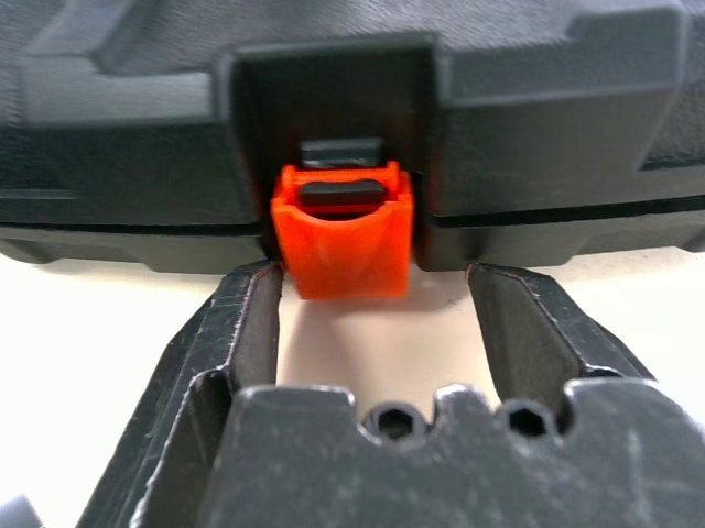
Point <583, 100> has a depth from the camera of 7 centimetres.
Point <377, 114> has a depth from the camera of 8 centimetres.
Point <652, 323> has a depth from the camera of 11 centimetres.
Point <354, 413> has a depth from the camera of 6 centimetres.
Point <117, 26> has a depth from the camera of 8 centimetres.
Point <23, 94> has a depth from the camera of 8 centimetres.
